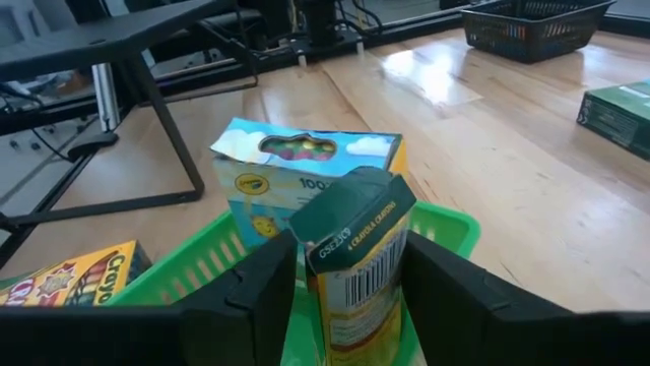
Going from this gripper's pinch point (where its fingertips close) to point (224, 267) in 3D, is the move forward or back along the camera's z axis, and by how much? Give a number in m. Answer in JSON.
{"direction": "forward", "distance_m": 0.062}

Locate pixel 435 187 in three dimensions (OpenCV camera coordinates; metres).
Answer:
(0.086, 0.002, 0.250)

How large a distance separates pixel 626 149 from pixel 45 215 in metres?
0.505

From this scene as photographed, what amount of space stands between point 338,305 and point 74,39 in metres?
0.318

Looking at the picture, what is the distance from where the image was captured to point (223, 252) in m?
0.171

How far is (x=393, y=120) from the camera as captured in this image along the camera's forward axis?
35.3cm

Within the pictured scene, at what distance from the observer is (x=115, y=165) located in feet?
1.261

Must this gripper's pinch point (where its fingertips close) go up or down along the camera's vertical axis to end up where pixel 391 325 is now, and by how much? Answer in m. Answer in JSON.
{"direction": "down", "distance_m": 0.024}

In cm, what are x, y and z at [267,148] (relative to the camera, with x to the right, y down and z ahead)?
(-2.1, -1.4, 12.6)

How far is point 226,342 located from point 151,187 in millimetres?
319

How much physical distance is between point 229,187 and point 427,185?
0.167 m

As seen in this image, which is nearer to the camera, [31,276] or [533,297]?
[533,297]

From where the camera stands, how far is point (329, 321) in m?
0.090

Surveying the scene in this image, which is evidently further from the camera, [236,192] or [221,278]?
[236,192]

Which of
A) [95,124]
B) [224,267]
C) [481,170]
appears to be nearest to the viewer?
[224,267]

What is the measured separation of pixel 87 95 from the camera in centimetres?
58.4

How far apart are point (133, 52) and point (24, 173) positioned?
0.323m

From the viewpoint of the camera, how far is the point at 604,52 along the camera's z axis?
1.336 feet

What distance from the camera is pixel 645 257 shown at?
17.2 centimetres

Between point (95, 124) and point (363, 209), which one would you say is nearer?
point (363, 209)

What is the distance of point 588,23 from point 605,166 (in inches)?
10.72

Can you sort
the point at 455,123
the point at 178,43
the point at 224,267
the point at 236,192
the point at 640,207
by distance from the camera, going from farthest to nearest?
1. the point at 178,43
2. the point at 455,123
3. the point at 640,207
4. the point at 224,267
5. the point at 236,192

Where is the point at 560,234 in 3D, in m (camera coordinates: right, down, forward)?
(0.142, 0.030, 0.194)

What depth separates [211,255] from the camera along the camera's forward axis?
0.543 ft

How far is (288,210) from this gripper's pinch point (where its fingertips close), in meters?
0.031

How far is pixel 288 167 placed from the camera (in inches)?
4.57

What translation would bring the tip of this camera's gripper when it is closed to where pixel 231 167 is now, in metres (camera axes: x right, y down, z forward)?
(-0.046, -0.025, 0.021)
